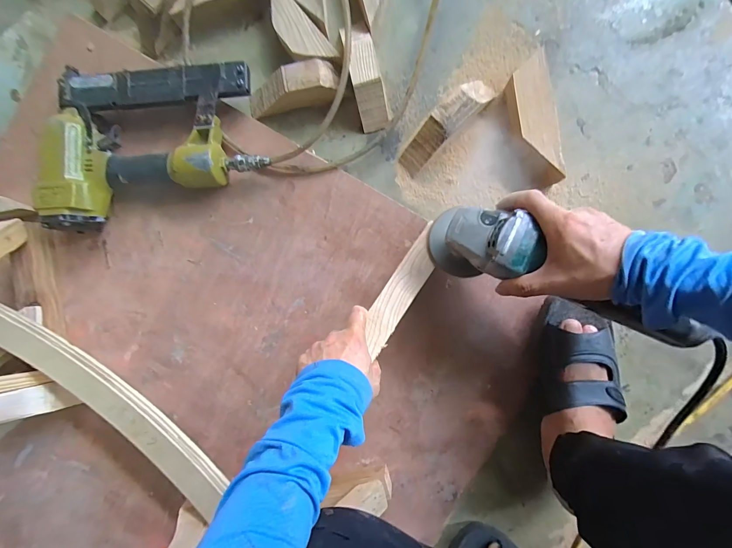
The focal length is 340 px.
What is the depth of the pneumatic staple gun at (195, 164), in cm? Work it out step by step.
Opposite edges: (37, 162), (228, 162)
Real size ≈ 28.0 cm
Apparent size = 228 - 37 = 191 px
Depth = focal length * real size / apparent size = 340 * 28.0 / 191 = 49.8 cm
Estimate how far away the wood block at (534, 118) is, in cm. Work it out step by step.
Opposite edges: (522, 64), (545, 189)
Real size ≈ 17.7 cm
Apparent size = sqrt((545 - 522)^2 + (189 - 64)^2) = 127 px
Depth = focal length * real size / apparent size = 340 * 17.7 / 127 = 47.4 cm
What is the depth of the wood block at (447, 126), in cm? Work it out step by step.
Opposite edges: (401, 165), (484, 83)
Real size ≈ 16.4 cm
Apparent size = sqrt((484 - 401)^2 + (165 - 83)^2) = 117 px
Depth = focal length * real size / apparent size = 340 * 16.4 / 117 = 47.7 cm
